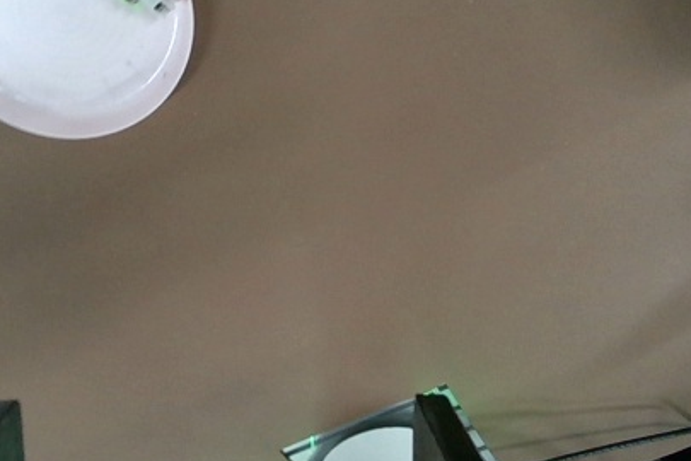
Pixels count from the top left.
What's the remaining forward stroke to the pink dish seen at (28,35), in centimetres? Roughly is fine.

32 cm

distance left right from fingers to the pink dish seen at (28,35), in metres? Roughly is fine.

left 0.16 m

